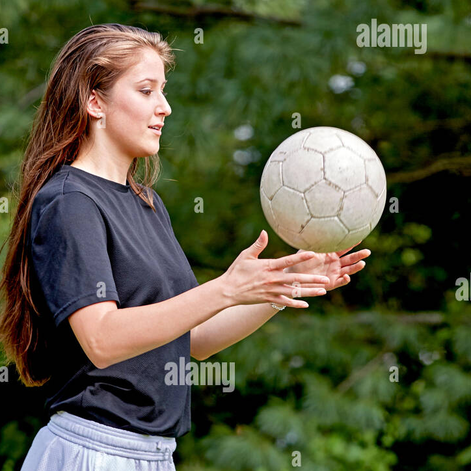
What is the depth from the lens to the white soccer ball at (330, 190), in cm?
419.5
